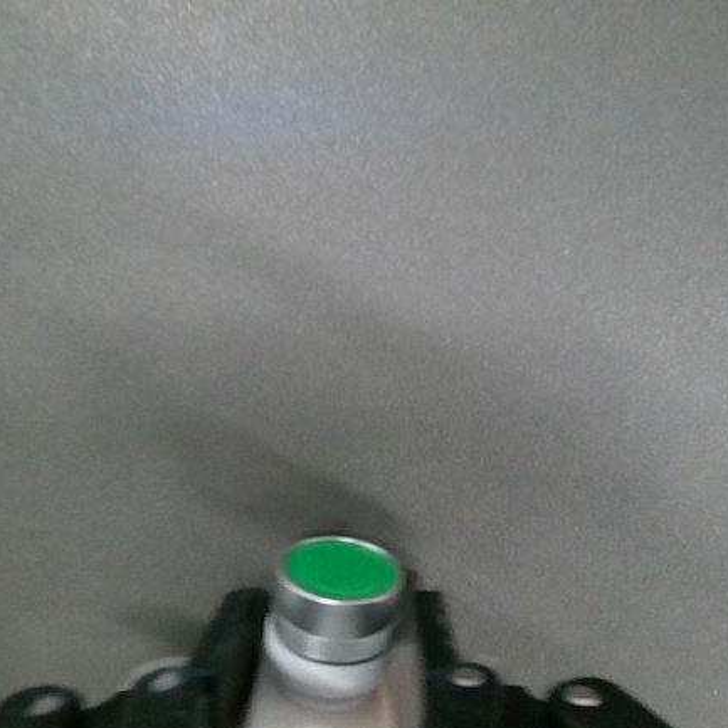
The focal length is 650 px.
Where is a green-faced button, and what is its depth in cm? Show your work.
Pixel: (332, 567)
Edges: (284, 568), (399, 568)
Size in the image = 399 − 284 = 115 px
Real size ≈ 2.4 cm
Distance = focal length × real size / size in the image = 650 × 2.4 / 115 = 13.6 cm
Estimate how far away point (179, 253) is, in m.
0.134
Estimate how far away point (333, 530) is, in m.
0.154
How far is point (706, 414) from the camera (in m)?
0.150
